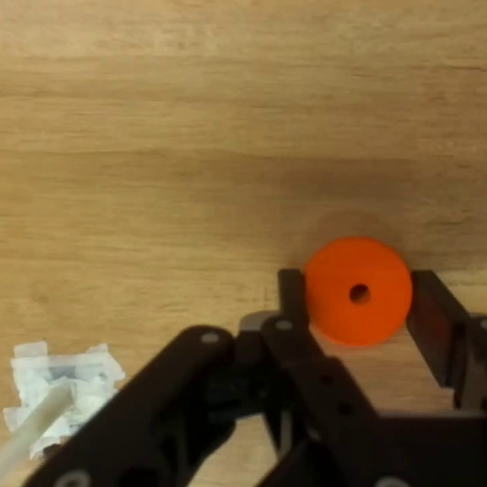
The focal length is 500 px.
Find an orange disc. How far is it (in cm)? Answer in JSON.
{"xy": [358, 276], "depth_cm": 15.9}
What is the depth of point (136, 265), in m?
0.177
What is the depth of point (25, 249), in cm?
17.8
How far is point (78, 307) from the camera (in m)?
0.180
